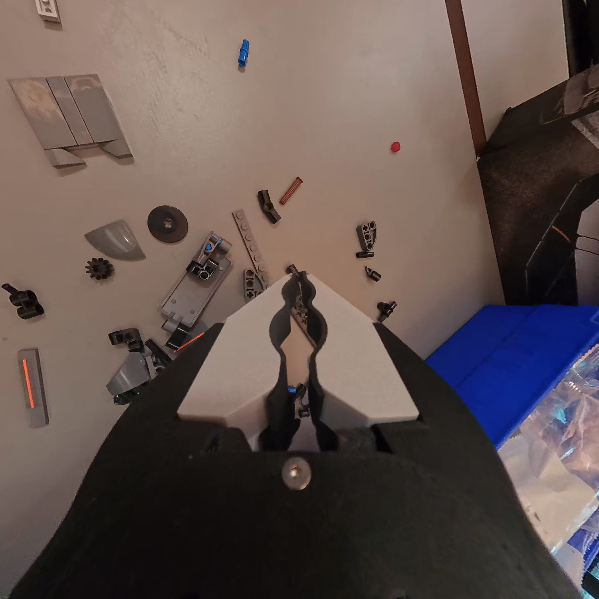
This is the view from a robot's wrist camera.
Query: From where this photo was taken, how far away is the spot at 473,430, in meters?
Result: 0.061
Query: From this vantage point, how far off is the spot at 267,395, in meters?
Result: 0.068
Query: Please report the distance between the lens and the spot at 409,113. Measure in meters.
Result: 0.226
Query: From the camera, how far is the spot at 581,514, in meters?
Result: 0.159
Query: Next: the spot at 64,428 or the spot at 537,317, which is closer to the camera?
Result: spot at 64,428
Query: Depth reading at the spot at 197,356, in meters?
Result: 0.080
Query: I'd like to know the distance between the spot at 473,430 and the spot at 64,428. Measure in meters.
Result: 0.223
